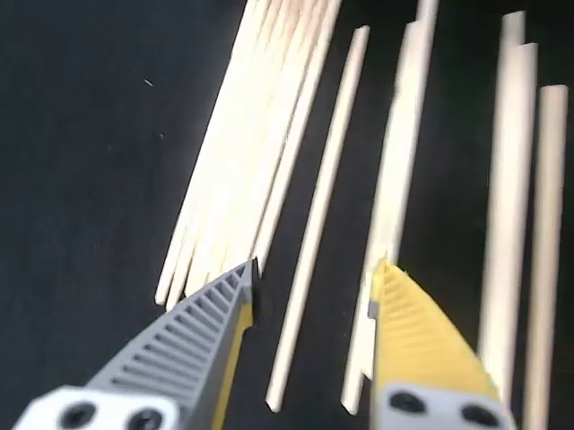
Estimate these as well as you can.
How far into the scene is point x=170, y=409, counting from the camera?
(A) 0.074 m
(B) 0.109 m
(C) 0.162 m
A

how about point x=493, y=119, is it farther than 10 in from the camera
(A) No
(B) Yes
A

